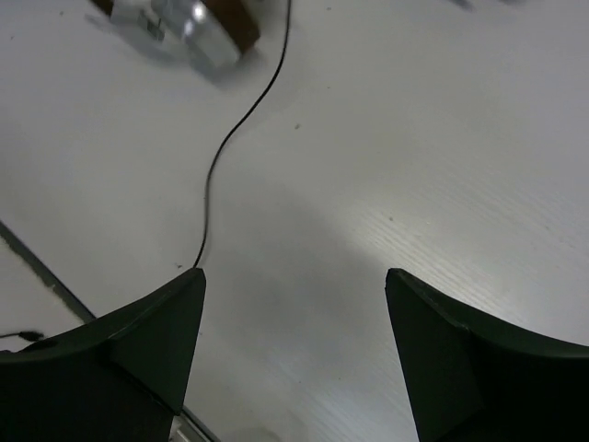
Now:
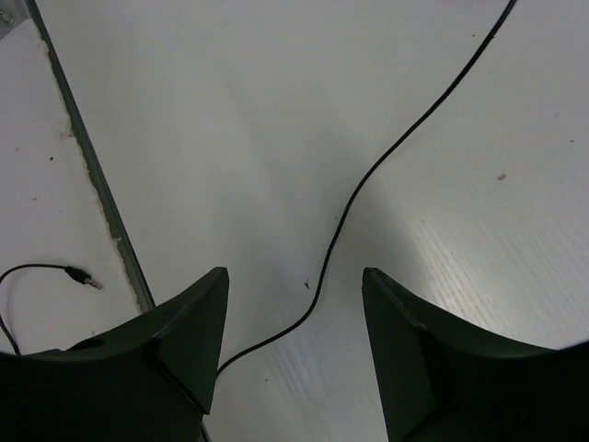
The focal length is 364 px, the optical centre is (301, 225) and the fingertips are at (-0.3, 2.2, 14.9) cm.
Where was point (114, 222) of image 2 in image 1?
[45, 274]
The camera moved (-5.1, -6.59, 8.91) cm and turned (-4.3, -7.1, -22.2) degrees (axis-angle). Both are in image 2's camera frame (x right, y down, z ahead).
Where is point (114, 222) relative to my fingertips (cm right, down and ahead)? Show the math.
Same point in image 1: (45, 274)
Lens distortion: small
With the camera's turn undone = (45, 274) rotated by (4.3, 7.1, 22.2) degrees = (111, 160)
Shift in y = 160 - 222 = -62 px
Pixels from centre = 160 - 225 = -65 px
Depth = (focal length * move down - pixels from centre * move ahead) / shift = (364 * (-6.59) - (-65) * 8.91) / (-62) = (-2398.76 - (-579.15)) / (-62) = -1819.61 / (-62) = 29.3 cm
Right of the camera = (x - centre x) * depth / focal length = (114 - 301) * 29.3 / 364 = -15.1 cm
Down from the camera = (y - centre y) * depth / focal length = (222 - 225) * 29.3 / 364 = -0.2 cm
From the fingertips = (right, down, depth) - fingertips = (-15.1, -0.2, 29.3) - (-0.3, 2.2, 14.9) = (-14.8, -2.4, 14.4) cm
Between the fingers? no
